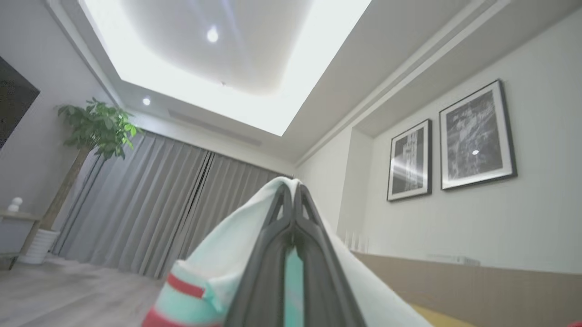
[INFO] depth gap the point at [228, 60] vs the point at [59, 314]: 0.81 m.
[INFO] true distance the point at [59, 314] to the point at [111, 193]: 2.09 m.
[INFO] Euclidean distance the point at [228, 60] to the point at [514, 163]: 2.34 m.
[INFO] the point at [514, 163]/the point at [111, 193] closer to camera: The point at [514, 163].
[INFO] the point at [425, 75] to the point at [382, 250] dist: 1.37 m.
